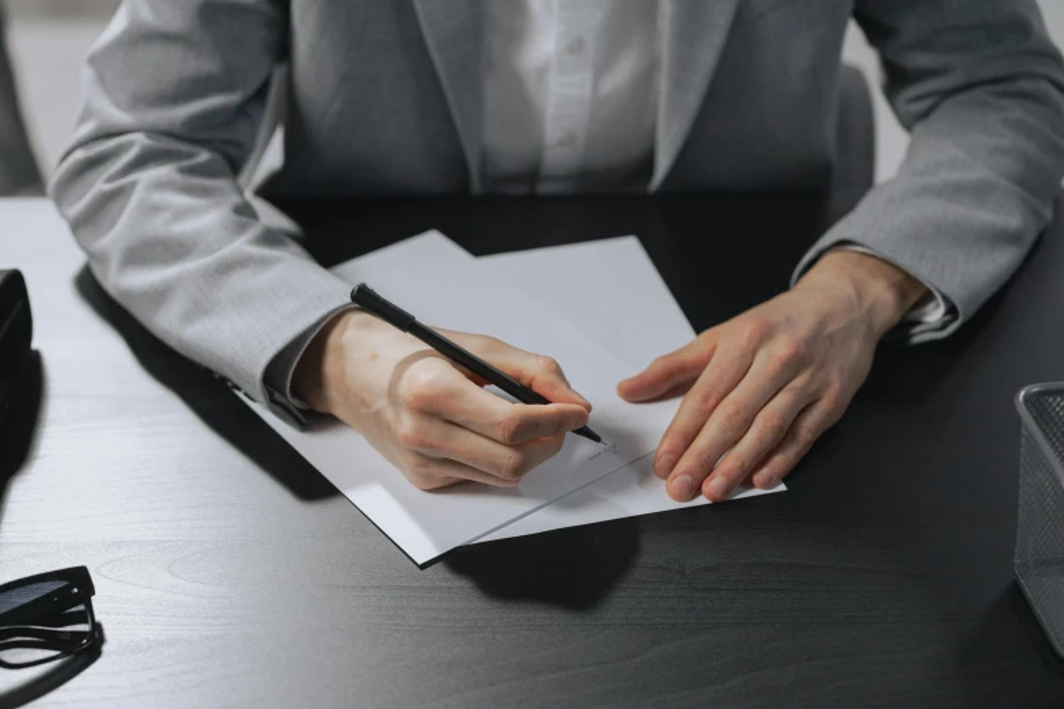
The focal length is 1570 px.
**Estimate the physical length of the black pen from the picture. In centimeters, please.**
13.3

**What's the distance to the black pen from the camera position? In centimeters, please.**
71.8

